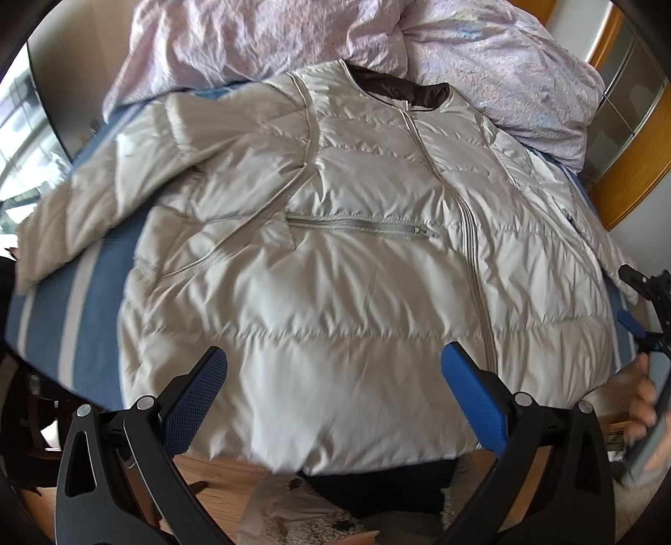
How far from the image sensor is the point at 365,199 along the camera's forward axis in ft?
0.672

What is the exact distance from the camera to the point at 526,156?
33.9cm

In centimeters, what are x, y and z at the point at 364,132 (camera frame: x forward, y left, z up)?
(28.2, -3.6, 17.0)

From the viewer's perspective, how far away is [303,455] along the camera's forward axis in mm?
115

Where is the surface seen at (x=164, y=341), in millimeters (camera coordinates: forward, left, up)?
(136, 109, -44)

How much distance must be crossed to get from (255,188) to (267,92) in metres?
0.217

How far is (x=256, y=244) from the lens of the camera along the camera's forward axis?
6.94 inches

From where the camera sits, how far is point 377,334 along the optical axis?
0.157 m

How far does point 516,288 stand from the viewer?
194 mm

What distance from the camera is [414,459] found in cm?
12.6

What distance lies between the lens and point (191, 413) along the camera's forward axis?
0.071 metres

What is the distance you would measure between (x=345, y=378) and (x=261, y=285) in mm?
76

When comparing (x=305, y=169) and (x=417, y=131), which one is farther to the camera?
(x=417, y=131)

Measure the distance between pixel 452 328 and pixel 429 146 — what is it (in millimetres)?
251

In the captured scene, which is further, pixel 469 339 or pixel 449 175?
pixel 449 175

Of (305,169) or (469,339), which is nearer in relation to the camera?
(469,339)

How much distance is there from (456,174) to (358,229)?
0.156 m

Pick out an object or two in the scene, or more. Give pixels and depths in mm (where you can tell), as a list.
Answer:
- blue striped bed (90,336)
- crumpled lilac duvet (294,42)
- shiny beige puffer jacket (336,260): 174 mm
- pale rug (637,500)
